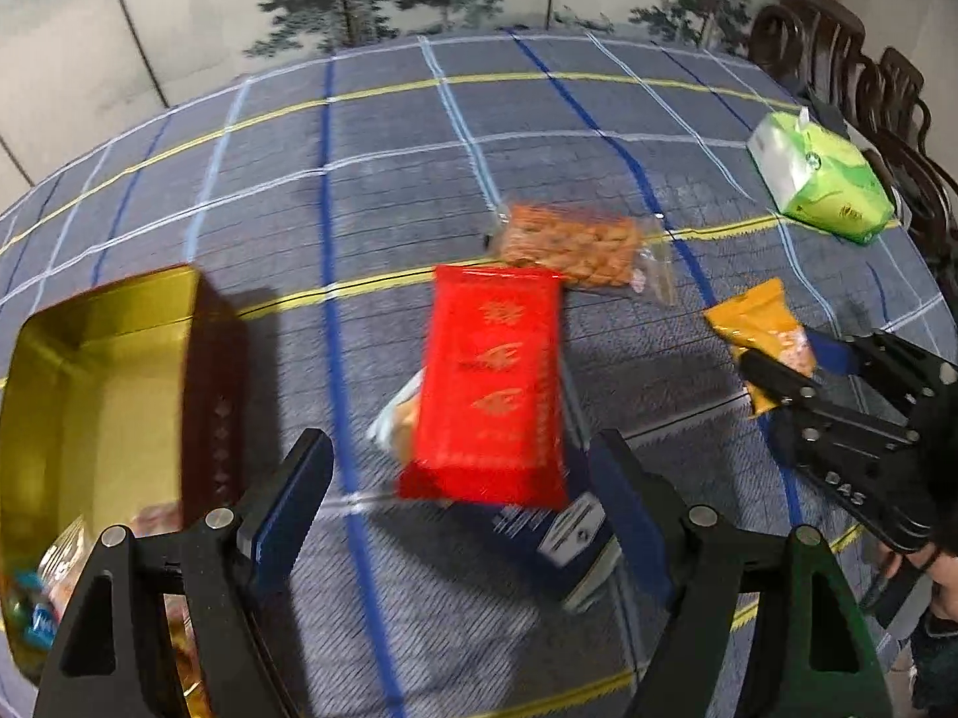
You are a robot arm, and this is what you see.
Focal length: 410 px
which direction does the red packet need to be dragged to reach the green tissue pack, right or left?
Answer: Right.
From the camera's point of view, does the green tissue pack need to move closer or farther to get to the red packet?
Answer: Closer.
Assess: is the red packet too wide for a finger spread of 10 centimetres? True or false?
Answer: False.
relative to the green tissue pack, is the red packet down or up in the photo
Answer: Down.
